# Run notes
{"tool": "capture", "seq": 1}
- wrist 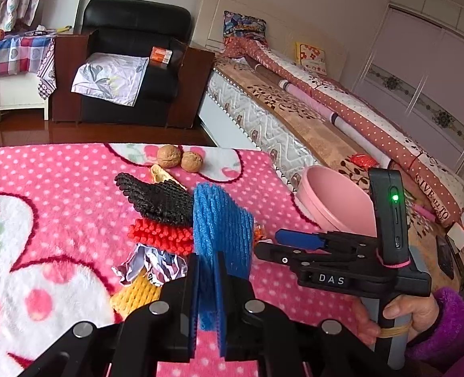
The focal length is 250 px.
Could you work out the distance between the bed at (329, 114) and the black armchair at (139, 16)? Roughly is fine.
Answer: 143 cm
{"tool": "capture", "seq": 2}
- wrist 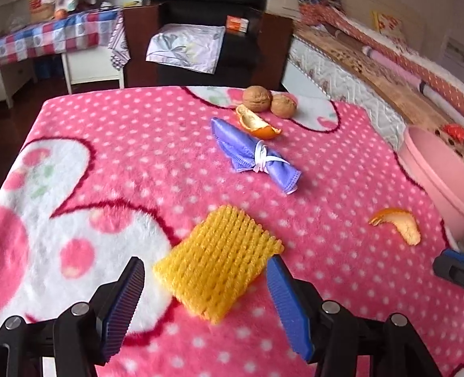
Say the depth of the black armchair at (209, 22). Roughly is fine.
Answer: 137 cm
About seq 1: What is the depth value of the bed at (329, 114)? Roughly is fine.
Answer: 102 cm
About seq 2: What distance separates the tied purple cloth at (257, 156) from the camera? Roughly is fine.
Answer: 22 cm
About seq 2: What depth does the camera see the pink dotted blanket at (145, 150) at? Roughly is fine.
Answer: 24 cm
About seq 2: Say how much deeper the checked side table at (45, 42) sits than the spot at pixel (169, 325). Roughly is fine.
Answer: 78 cm
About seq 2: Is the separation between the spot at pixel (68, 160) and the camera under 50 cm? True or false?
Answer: true
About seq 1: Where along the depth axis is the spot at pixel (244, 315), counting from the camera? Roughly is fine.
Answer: 7 cm
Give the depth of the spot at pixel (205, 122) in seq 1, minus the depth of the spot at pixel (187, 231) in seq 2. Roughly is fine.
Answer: 132 cm
